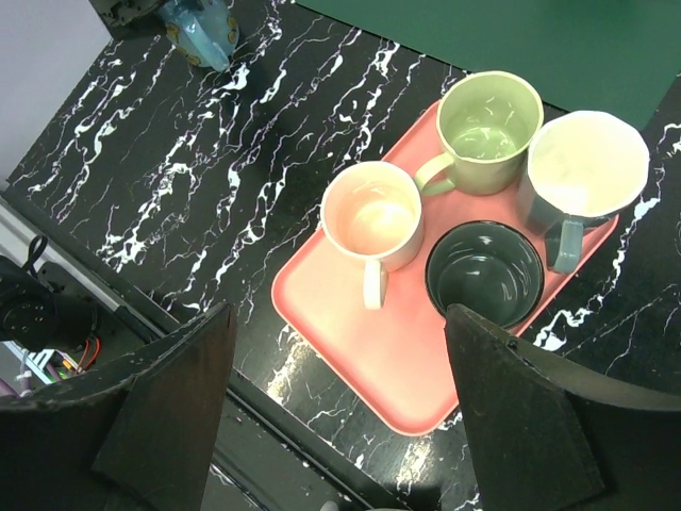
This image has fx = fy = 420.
Query: Identify the one closer to the camera: the dark bowl at (484, 272) or the cream mug at (585, 165).
Result: The cream mug
Query: i need the depth for the green mug at (490, 128)
Result: 41.1 cm
Query: closer one? the pink tray at (426, 394) / the spot at pixel (333, 31)
Result: The pink tray at (426, 394)
Query: Are the camera and the spot at pixel (515, 235) separated by more than 20 cm? Write 1 for yes and 0 for no.
Result: 1
Query: Find the distance between the pink mug at (372, 213) and the camera.
Result: 44.8 cm
Query: I'd like to know the distance between the spot at pixel (333, 31) and the cream mug at (585, 165).
Result: 36.2 cm
